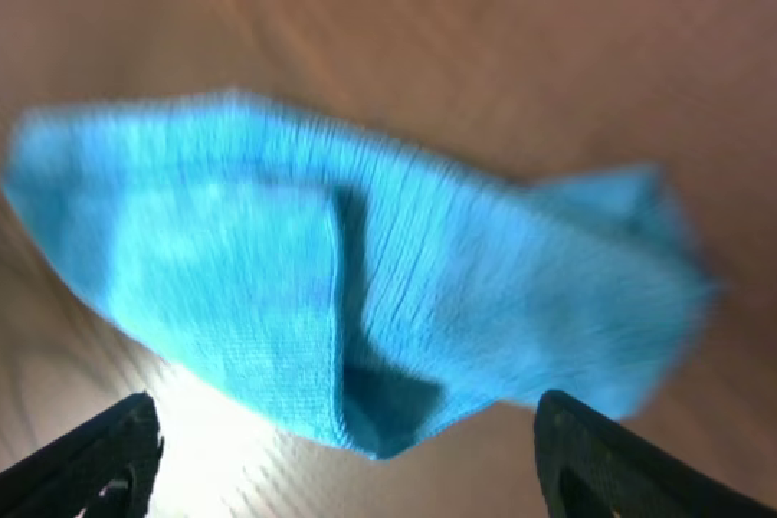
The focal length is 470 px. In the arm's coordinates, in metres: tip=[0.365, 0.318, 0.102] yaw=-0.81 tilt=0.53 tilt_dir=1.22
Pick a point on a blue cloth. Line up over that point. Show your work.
Blue cloth: at (383, 289)
Going straight down, the gripper lands at: (400, 354)
Gap right in the picture ~ -0.007 m
Gap up in the picture ~ 0.026 m
Picture right, in the arm's axes = (cos(yaw), sin(yaw)) = (cos(-0.81), sin(-0.81)) = (0.689, -0.724)
Picture up, in the arm's axes = (-sin(yaw), cos(yaw)) = (0.724, 0.689)
Move = gap right * picture right + gap up * picture up = -0.007 * (0.689, -0.724) + 0.026 * (0.724, 0.689) = (0.014, 0.023) m
New position = tip + move = (0.365, 0.318) + (0.014, 0.023) = (0.379, 0.341) m
Distance to move = sqrt(0.014**2 + 0.023**2) = 0.027 m
Lined up before the move (within 0.02 m)? 0.027 >= 0.02, so no
